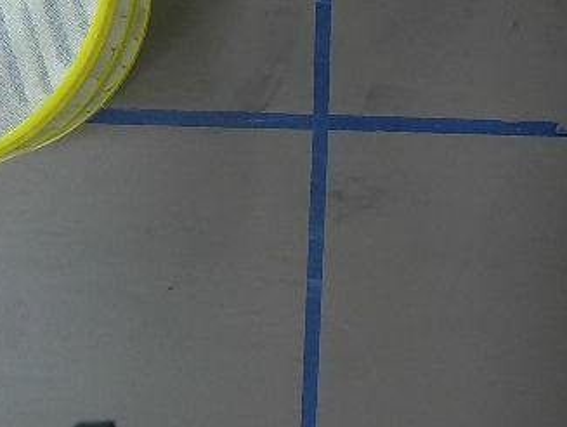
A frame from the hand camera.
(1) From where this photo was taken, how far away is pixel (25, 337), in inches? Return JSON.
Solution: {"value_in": 20.6}
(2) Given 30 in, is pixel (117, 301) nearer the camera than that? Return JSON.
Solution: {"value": true}
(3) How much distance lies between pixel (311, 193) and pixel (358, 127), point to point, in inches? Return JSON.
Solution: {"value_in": 2.0}
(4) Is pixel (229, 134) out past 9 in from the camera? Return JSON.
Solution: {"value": true}
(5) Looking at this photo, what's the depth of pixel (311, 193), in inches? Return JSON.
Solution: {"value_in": 20.2}
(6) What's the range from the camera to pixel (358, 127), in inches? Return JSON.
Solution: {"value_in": 20.0}
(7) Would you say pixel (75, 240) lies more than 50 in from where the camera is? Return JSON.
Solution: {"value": false}
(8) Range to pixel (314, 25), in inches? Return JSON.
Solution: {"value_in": 19.6}
